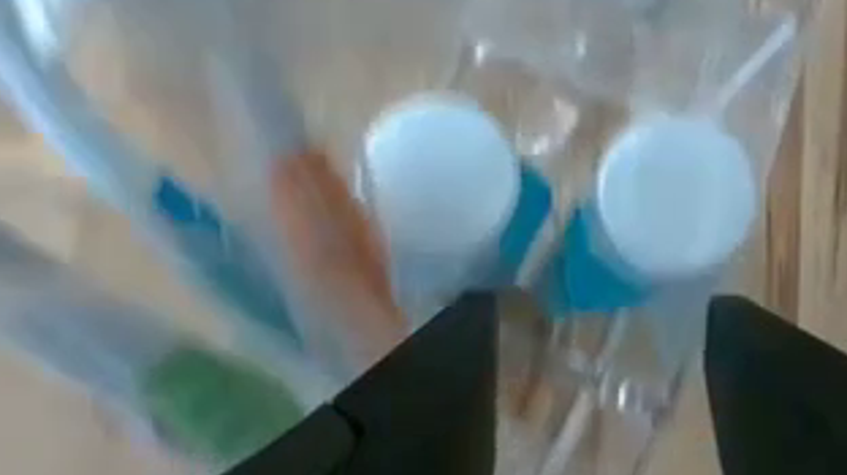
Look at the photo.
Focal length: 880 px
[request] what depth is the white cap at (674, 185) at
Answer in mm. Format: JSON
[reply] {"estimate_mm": 122}
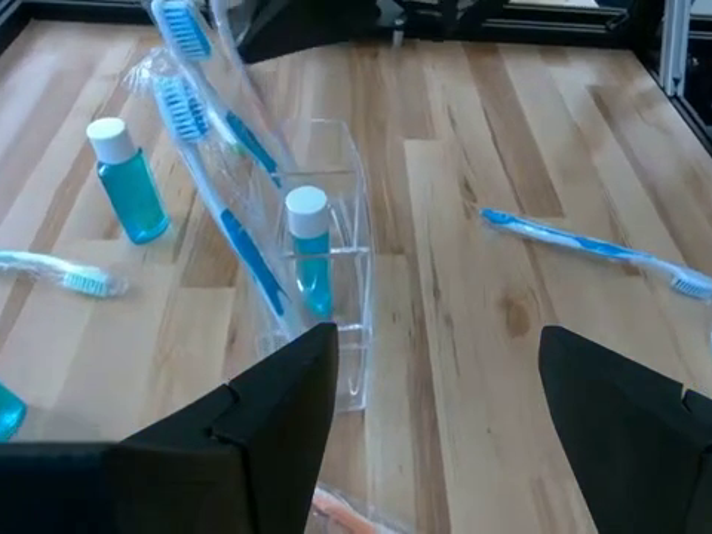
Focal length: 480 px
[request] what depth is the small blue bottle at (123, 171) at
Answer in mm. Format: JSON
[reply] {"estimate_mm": 310}
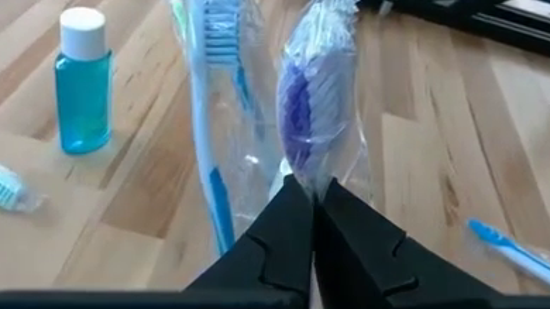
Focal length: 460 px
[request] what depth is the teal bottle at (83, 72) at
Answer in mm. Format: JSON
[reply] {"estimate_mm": 247}
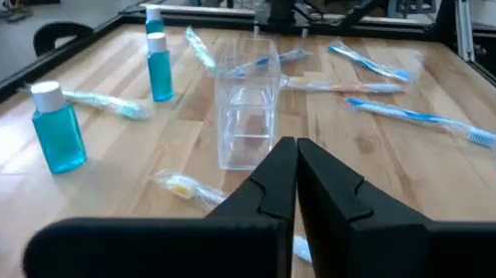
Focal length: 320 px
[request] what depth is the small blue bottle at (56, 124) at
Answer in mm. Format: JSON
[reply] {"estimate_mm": 299}
